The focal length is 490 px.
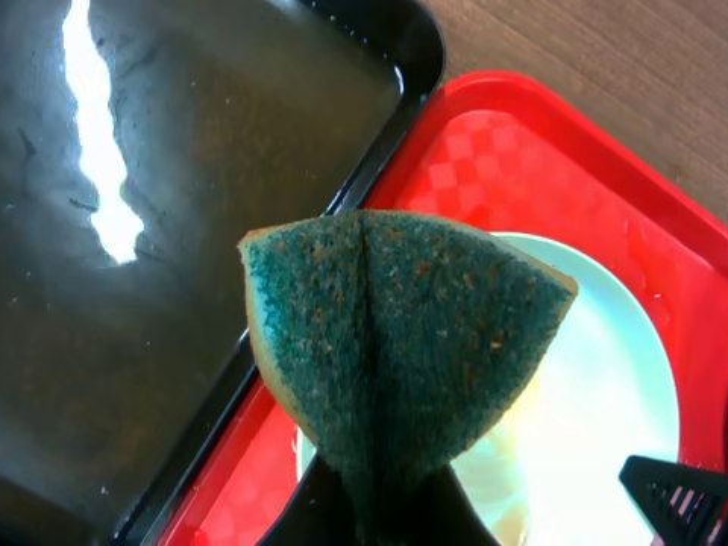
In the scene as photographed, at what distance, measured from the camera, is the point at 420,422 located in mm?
73

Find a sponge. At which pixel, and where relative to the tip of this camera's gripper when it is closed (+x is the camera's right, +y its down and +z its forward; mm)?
[398,334], offset (2, -25, -19)

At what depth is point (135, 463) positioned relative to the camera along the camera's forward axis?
20.6cm

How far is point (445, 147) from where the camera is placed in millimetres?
241

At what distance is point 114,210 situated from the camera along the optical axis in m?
0.209

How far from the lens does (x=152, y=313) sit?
0.210 meters

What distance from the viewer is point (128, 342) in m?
0.208

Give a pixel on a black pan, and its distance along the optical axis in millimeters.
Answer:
(49, 349), 202 millimeters

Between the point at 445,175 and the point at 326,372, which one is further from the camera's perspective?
the point at 445,175

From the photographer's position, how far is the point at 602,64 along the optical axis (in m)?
0.266

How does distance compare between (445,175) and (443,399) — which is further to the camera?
(445,175)

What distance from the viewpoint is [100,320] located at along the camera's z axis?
20.6 cm

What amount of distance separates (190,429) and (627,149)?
24.8cm

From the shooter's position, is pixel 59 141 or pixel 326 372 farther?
pixel 59 141

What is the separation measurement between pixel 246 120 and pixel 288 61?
34 mm

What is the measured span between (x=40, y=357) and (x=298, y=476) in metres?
0.117

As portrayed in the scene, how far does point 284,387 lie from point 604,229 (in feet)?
0.767

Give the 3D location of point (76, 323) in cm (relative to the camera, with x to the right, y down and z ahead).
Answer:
(-11.7, 2.1, 20.4)

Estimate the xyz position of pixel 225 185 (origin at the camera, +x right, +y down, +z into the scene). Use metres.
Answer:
(-0.061, -0.038, 0.218)
